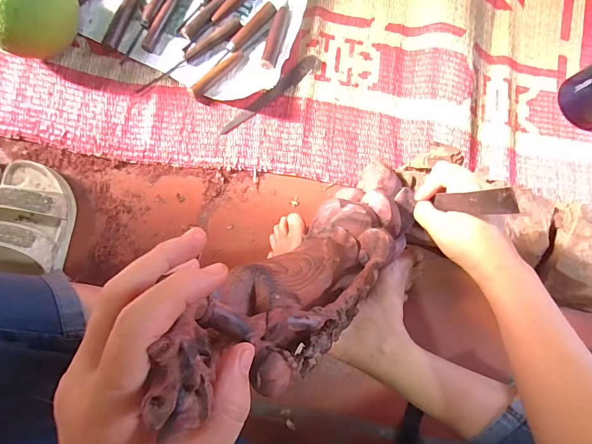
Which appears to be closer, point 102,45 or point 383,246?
point 383,246

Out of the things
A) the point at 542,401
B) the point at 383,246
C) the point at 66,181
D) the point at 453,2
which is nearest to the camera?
the point at 542,401

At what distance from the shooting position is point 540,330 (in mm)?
311

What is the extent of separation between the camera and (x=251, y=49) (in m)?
0.592

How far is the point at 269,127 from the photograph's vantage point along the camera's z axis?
58.6 cm

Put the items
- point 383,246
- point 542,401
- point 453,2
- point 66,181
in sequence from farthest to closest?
point 453,2
point 66,181
point 383,246
point 542,401

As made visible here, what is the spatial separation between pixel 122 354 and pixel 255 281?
140mm

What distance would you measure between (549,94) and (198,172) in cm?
59.5

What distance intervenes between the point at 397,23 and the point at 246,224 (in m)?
0.413

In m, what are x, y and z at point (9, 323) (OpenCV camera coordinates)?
(-0.249, 0.088, 0.327)

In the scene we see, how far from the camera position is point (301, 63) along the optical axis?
598mm

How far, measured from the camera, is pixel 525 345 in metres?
0.315

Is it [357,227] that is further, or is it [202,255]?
[202,255]

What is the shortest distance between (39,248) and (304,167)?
1.229 feet

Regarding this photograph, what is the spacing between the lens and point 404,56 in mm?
614

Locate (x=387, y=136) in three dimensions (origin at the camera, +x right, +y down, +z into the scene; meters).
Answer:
(0.146, -0.136, 0.602)

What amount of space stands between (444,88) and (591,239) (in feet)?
0.994

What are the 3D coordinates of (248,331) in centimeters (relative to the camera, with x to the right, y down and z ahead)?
(-2.7, 6.2, 21.5)

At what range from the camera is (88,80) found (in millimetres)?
564

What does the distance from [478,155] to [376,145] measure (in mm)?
170

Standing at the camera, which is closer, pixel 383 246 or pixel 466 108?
pixel 383 246

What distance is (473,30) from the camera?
0.611 meters

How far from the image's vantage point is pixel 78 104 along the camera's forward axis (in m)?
0.559
